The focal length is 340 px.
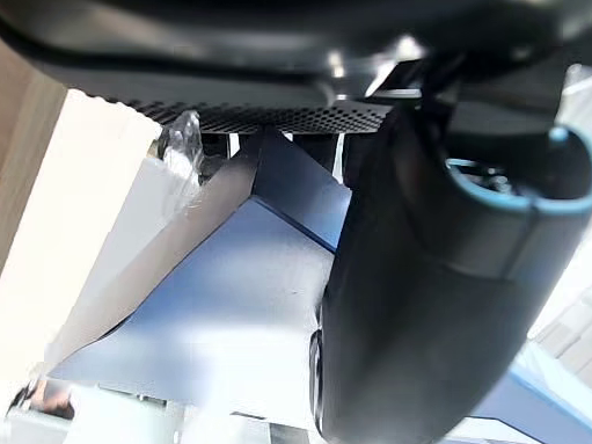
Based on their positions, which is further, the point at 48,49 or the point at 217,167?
the point at 217,167

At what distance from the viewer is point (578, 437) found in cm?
16.2

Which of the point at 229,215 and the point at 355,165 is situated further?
the point at 355,165

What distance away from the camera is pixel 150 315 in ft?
0.313

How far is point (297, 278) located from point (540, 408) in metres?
0.137

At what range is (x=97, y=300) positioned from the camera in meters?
0.122

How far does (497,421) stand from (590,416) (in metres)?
0.048

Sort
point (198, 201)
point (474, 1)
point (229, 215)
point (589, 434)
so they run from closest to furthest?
1. point (474, 1)
2. point (229, 215)
3. point (198, 201)
4. point (589, 434)

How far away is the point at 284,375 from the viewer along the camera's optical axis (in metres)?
0.115

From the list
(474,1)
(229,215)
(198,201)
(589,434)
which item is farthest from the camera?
(589,434)

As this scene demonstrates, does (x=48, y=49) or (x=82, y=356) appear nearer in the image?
(x=48, y=49)

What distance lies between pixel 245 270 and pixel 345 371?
0.113 ft

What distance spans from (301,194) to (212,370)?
0.225ft

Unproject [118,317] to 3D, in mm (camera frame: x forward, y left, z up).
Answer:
(100, 53, -28)

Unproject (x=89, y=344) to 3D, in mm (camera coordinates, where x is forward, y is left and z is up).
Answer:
(102, 63, -37)

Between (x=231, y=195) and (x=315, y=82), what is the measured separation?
0.036 meters

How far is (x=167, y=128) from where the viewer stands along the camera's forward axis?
0.288ft

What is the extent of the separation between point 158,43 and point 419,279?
0.047 metres

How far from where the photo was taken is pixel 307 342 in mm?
103

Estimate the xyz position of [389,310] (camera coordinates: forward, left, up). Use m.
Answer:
(0.052, -0.014, -0.013)

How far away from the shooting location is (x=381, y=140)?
54 mm

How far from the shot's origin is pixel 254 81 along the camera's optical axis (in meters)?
0.052

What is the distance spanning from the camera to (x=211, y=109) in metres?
0.078
